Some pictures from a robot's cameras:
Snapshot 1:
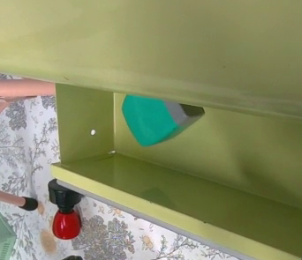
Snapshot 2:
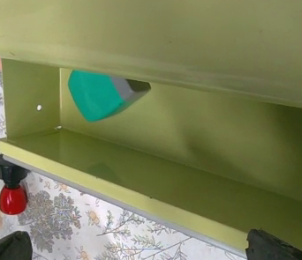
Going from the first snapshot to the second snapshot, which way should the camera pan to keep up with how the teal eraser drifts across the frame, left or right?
left

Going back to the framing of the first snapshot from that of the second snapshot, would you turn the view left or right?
left

